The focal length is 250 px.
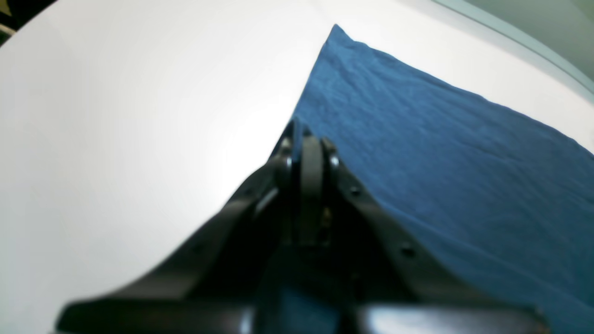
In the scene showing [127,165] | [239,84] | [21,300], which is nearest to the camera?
[21,300]

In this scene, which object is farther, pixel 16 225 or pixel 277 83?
pixel 277 83

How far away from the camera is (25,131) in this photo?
198 mm

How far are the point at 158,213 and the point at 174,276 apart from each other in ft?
0.507

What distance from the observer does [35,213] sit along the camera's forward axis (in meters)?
0.167

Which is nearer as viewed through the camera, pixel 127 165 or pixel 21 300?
pixel 21 300

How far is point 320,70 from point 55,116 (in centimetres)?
26.9

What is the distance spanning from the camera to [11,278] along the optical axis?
14.4 cm

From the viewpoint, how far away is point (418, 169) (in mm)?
263

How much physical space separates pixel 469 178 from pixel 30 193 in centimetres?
38.4

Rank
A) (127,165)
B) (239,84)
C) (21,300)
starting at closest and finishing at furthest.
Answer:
(21,300) → (127,165) → (239,84)

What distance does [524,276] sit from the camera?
0.712 ft

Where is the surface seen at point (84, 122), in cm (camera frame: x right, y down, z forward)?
(-18.7, -4.1, 21.4)

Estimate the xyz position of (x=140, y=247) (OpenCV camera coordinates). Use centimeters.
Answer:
(-10.9, 5.3, 16.9)

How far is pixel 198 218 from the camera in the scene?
18.9cm

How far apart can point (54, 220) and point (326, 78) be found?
11.31 inches

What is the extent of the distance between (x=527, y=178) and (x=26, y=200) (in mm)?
469

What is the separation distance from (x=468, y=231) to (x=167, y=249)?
253 millimetres

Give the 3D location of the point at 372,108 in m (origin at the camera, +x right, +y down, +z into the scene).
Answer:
(0.084, -0.072, 0.299)

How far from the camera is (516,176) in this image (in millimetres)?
288

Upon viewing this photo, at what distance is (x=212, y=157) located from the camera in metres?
0.222

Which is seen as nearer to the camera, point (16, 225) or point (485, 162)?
point (16, 225)

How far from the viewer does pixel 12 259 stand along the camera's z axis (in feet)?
0.493
